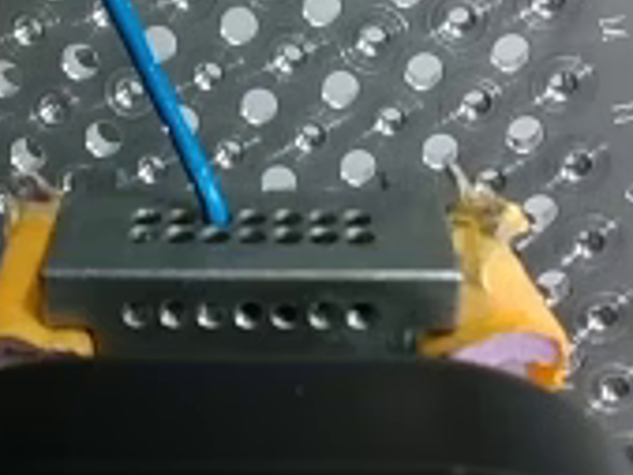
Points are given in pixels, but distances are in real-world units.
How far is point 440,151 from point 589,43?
1.66 inches

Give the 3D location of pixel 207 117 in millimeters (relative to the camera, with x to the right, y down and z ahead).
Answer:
(-26, -29, 272)

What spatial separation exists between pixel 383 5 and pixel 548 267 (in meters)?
0.077

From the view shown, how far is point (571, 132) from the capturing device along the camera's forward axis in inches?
10.63

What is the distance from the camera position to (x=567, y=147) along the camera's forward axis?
0.890 ft

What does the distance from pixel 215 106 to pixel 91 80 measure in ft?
0.102

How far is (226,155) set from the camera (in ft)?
0.903

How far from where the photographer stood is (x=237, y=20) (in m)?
0.263

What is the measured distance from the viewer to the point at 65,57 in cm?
27.0

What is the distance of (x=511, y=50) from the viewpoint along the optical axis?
0.263 m

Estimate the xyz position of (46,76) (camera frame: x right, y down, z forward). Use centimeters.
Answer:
(-6.6, -3.9, 27.2)

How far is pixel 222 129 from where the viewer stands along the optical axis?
27.3 centimetres

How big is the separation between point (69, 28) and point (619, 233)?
0.142 m

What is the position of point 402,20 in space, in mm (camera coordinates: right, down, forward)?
(20, -51, 262)

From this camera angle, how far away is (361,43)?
264 millimetres

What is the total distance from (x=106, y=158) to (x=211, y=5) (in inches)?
1.89

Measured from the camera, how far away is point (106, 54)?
10.60 inches

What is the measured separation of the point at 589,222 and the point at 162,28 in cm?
11.3
